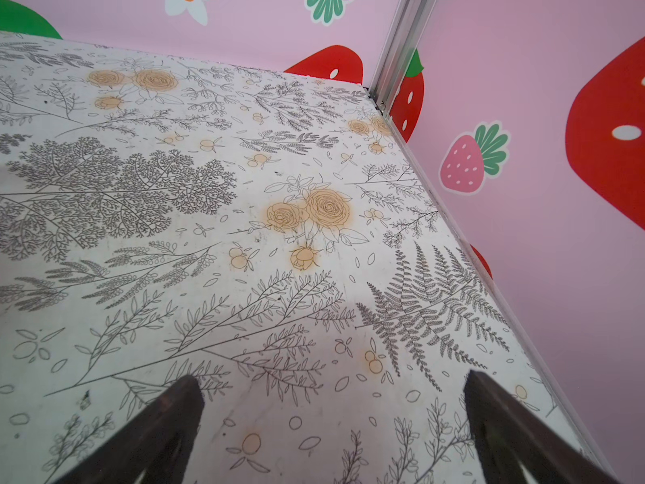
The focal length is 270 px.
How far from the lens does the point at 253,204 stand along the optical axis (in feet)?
0.745

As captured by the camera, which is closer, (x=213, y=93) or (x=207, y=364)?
(x=207, y=364)

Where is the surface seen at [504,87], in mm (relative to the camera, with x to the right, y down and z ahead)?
(206, -163, 296)

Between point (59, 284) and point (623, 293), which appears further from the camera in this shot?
point (623, 293)

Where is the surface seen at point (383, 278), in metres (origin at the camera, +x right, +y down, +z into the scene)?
(0.050, 0.028, 0.219)

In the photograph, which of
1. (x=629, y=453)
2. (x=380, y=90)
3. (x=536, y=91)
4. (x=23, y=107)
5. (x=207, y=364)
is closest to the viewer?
(x=207, y=364)

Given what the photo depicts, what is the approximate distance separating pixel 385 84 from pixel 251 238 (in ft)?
1.134

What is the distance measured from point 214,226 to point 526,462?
0.657ft

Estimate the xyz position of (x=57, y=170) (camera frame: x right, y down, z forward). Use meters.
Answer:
(-0.190, -0.048, 0.200)

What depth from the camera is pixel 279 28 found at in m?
0.353

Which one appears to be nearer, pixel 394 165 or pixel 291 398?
pixel 291 398

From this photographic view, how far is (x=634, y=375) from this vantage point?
18.8cm

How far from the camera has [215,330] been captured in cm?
16.4

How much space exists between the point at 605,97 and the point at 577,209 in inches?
3.33

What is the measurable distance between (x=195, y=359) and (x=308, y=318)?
69mm

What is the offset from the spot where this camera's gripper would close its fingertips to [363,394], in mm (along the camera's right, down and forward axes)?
(21, 37, 69)

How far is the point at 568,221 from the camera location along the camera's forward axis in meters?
0.232

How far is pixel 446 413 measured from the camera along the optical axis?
171 mm

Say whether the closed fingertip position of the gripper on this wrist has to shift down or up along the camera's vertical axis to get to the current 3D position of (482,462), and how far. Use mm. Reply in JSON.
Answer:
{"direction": "down", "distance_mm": 17}

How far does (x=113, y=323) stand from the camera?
0.153 metres

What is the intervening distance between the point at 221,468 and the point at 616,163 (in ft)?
1.062

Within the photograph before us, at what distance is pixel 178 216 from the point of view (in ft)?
0.661

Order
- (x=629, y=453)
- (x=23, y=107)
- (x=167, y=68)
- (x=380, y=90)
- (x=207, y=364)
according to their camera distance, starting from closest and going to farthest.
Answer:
(x=207, y=364), (x=629, y=453), (x=23, y=107), (x=167, y=68), (x=380, y=90)

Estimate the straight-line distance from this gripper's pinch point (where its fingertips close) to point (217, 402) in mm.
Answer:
81

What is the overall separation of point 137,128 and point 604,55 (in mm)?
399

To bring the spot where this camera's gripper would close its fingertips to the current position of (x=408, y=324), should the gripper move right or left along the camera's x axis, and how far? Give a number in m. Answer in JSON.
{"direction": "right", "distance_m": 0.060}

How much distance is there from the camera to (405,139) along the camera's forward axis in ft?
1.459
